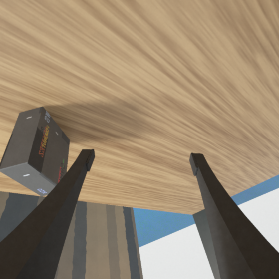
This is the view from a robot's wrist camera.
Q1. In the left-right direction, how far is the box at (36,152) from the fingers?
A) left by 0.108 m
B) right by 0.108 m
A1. A) left by 0.108 m

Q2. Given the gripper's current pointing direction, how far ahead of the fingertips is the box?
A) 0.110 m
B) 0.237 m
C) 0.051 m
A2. C) 0.051 m

